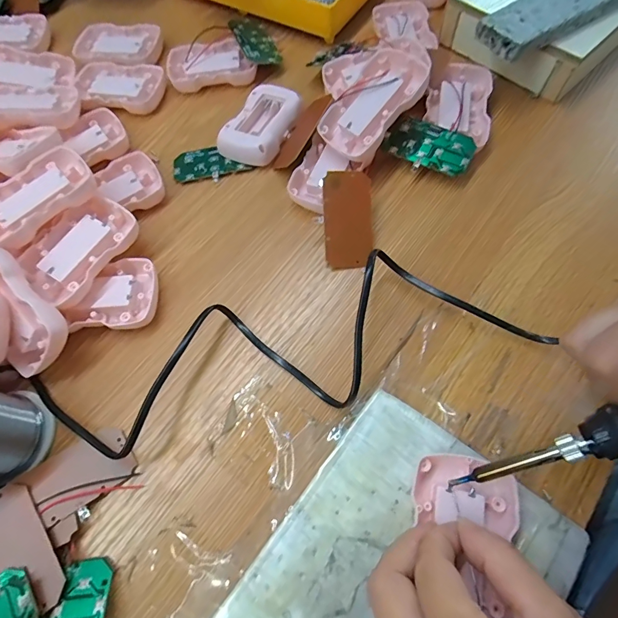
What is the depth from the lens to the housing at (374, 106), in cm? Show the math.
Edge pixels: (367, 50), (367, 165)
Physical size across the view: about 9.2 cm
Size in the image = 165 - 50 = 115 px
Focal length: about 390 px
Depth = focal length * physical size / size in the image = 390 * 9.2 / 115 = 31.2 cm
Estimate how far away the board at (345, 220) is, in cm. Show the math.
Edge pixels: (345, 170), (350, 268)
Physical size across the view: about 7.6 cm
Size in the image = sqrt((350 - 345)^2 + (268 - 170)^2) = 98 px
Depth = focal length * physical size / size in the image = 390 * 7.6 / 98 = 30.2 cm
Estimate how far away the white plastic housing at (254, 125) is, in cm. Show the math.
Edge pixels: (279, 86), (237, 162)
Physical size across the view: about 7.9 cm
Size in the image = sqrt((279 - 237)^2 + (162 - 86)^2) = 87 px
Depth = focal length * physical size / size in the image = 390 * 7.9 / 87 = 35.4 cm
